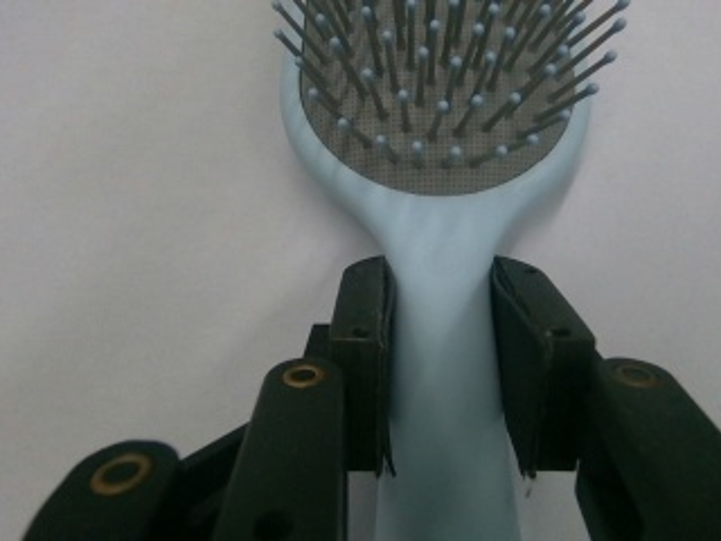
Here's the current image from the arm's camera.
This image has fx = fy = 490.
Q1. The point at <404, 273> closer than the point at <37, 77>?
A1. Yes

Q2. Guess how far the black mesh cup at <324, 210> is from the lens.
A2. Not in the image

Q3. Where in the image can you see the handle?
A3. <449, 339>

Q4. How far is the point at <402, 129> from me, looking through this camera?
A4. Approx. 9.3 centimetres

